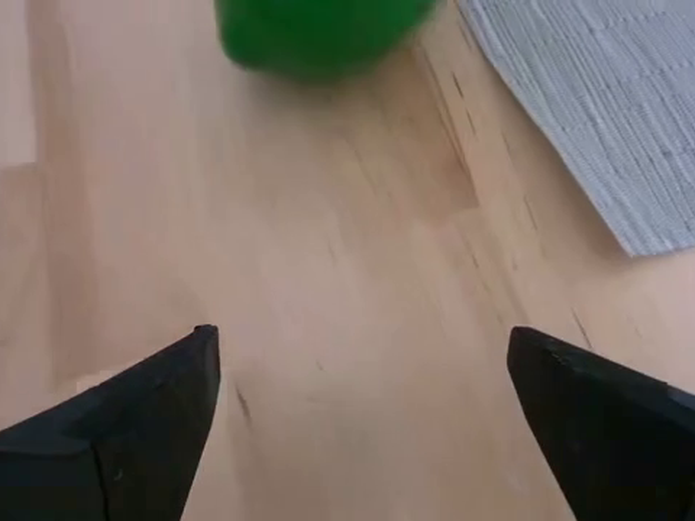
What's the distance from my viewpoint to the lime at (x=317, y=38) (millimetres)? 139 mm
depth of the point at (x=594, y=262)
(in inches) 6 in
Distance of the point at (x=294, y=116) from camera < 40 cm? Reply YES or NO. YES
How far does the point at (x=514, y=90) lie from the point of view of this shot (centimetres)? 17 cm
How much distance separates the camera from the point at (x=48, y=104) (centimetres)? 16 cm
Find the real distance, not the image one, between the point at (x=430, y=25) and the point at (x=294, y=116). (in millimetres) 64 mm
